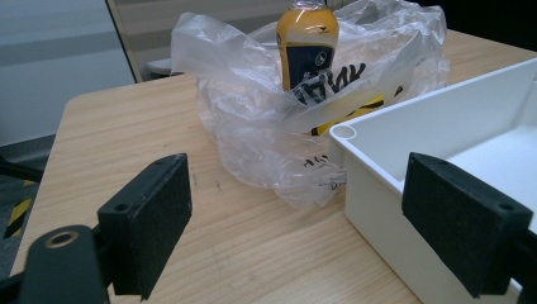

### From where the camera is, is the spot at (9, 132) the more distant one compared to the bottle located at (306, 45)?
yes

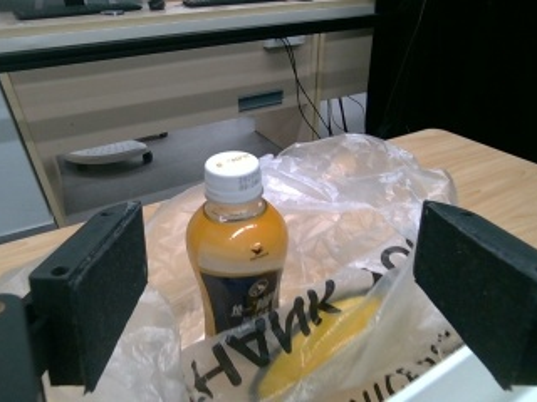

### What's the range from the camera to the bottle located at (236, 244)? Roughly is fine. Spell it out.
one hundred ninety millimetres

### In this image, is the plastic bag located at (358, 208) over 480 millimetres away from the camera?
no

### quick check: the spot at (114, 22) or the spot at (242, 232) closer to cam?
the spot at (242, 232)

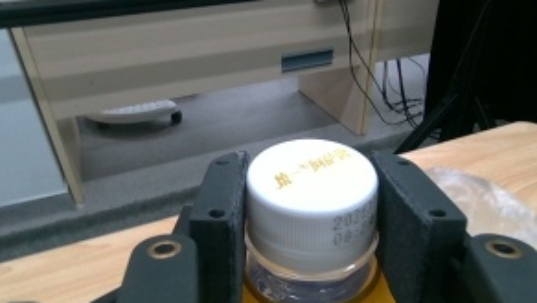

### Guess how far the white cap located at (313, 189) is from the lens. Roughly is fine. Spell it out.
seventy-six millimetres

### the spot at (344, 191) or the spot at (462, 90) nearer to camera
the spot at (344, 191)

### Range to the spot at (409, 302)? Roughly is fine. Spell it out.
seventy-seven millimetres

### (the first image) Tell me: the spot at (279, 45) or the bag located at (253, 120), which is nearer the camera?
the bag located at (253, 120)

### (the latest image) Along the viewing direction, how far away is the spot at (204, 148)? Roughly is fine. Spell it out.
one thousand seven hundred three millimetres

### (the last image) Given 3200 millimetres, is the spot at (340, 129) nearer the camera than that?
yes

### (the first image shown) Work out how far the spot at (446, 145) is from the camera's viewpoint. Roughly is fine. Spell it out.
two hundred seventy-five millimetres

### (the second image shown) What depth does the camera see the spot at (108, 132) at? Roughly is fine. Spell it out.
one thousand three hundred five millimetres

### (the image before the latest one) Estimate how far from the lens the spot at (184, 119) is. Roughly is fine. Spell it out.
one thousand four hundred twenty-five millimetres

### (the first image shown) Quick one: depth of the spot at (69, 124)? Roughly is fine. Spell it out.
three hundred seventy-five millimetres

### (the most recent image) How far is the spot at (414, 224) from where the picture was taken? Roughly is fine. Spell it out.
seventy-four millimetres

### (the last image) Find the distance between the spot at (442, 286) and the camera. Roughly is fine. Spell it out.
seventy-four millimetres

